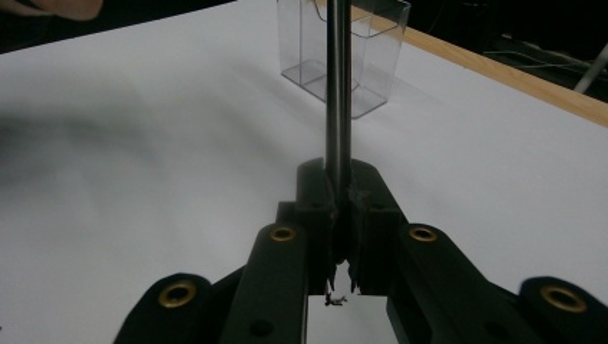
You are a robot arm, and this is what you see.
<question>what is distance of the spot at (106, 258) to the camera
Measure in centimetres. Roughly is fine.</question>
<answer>21 cm</answer>
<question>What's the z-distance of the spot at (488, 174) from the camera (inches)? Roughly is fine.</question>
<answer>11 in</answer>
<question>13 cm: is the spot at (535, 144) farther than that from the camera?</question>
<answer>Yep</answer>
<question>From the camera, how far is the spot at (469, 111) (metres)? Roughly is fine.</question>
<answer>0.33 m</answer>
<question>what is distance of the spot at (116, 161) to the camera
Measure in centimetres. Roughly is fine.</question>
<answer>28 cm</answer>
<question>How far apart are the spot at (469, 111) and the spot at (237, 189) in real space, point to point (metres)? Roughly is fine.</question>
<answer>0.26 m</answer>
